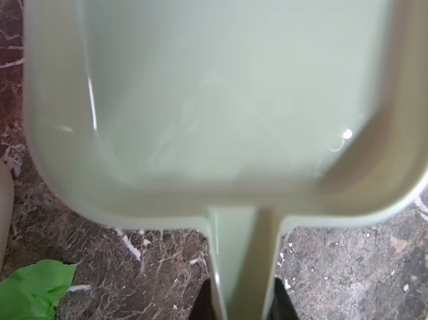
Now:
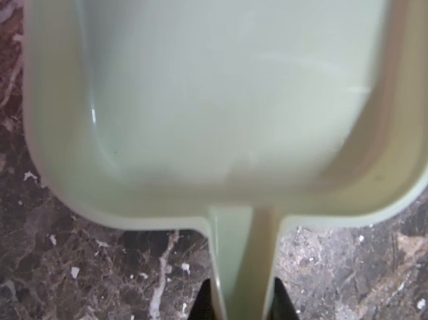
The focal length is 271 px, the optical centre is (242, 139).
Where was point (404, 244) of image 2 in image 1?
[394, 243]
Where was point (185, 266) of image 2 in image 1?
hidden
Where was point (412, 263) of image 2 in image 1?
[400, 257]
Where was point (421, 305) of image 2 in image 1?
[406, 288]
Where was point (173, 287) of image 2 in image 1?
hidden
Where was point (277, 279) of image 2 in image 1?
on the gripper
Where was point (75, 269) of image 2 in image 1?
hidden
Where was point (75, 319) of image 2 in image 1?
[191, 259]
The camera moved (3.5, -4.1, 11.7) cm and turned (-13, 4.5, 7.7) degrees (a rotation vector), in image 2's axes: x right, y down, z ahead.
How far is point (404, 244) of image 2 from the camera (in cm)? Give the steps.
Same point in image 1: (394, 243)
Lens distortion: small, but non-square pixels can throw off triangulation
Depth: about 14.6 cm
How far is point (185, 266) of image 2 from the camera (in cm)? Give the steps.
Same point in image 1: hidden, so can't triangulate
Depth: about 14.7 cm
